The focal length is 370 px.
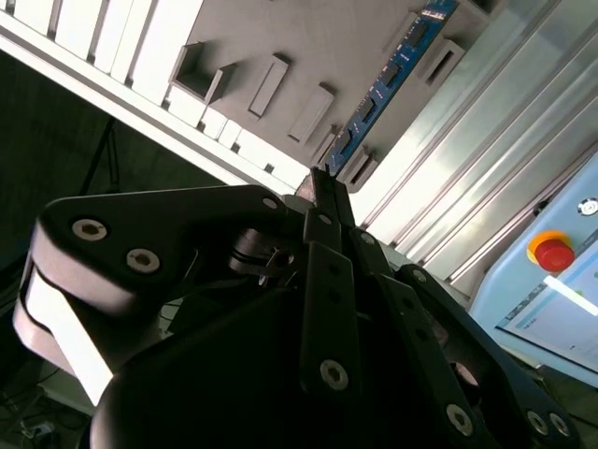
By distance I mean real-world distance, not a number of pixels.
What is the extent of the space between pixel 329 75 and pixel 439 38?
0.307 feet

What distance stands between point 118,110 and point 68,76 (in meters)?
0.055

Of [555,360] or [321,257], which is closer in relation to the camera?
[321,257]

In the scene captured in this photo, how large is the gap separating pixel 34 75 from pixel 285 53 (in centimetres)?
124.3

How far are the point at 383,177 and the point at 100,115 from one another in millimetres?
1161

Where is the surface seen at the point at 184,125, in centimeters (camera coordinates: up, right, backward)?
(9.7, -11.4, -37.1)

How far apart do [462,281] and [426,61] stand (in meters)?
0.241

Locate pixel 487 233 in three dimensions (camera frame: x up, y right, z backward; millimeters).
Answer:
(-12, 197, -383)

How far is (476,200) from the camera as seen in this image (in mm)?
368

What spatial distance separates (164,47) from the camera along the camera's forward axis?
334 millimetres

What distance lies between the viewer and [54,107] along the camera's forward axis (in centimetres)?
122.2

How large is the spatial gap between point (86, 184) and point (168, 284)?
1203mm

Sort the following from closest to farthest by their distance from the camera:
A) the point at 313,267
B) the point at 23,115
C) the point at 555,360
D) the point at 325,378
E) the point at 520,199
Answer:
1. the point at 325,378
2. the point at 313,267
3. the point at 520,199
4. the point at 555,360
5. the point at 23,115

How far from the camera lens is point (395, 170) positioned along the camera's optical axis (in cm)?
36.4

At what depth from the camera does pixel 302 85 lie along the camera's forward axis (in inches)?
13.01

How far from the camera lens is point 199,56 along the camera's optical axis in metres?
0.328

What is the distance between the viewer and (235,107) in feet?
1.142

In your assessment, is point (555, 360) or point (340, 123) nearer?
point (340, 123)

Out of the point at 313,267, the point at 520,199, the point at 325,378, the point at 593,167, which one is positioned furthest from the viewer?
the point at 520,199

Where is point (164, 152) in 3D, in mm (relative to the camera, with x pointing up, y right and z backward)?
(235, -444, -1232)

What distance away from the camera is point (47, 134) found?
127.9cm

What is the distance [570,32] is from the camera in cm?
29.2

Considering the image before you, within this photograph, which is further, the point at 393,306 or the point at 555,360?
the point at 555,360
